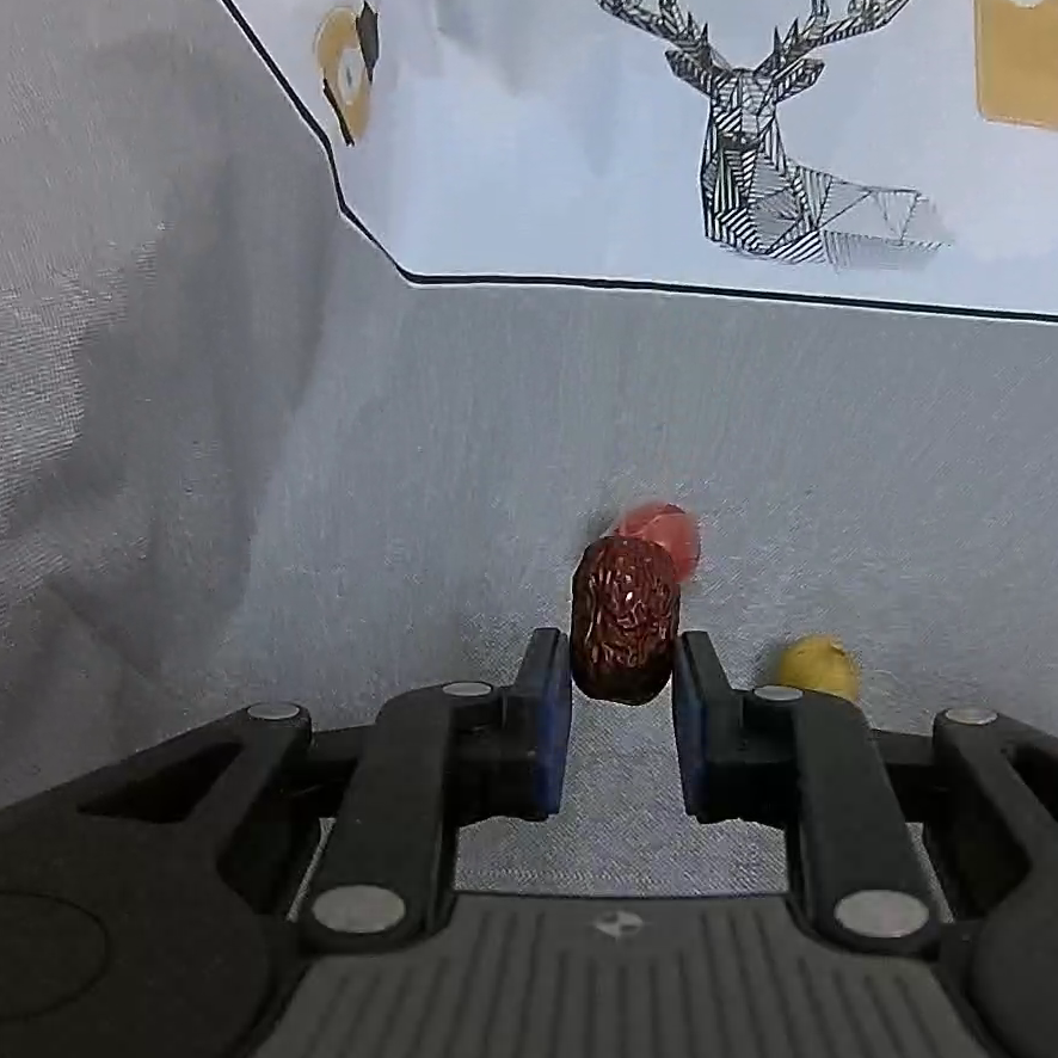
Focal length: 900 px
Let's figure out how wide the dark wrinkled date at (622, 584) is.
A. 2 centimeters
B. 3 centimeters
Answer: A
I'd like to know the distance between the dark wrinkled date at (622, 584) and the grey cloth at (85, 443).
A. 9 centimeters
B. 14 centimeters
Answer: B
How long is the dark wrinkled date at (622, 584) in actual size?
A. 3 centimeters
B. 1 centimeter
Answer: A
